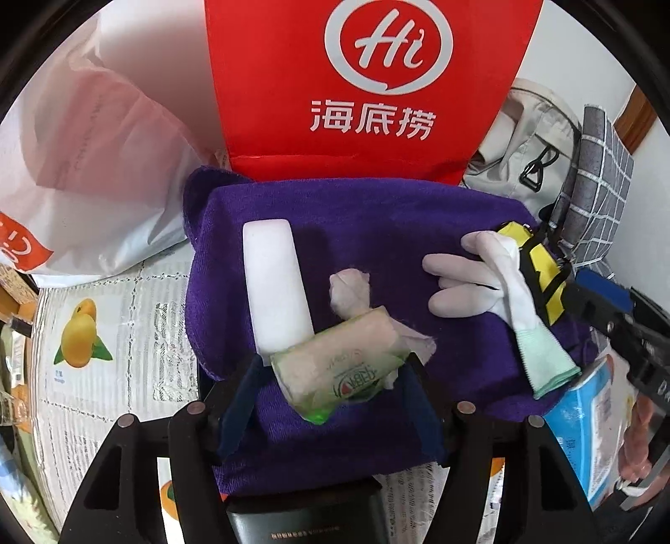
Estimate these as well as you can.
<question>Does the photo show a tissue pack?</question>
<answer>yes</answer>
<question>Along the viewing direction, how far away is the purple towel at 377,218?</question>
<answer>around 220 millimeters</answer>
<question>Where in the image do you see the red paper bag, and how far from the camera (in millimetres)?</question>
<answer>369,84, 130 millimeters</answer>
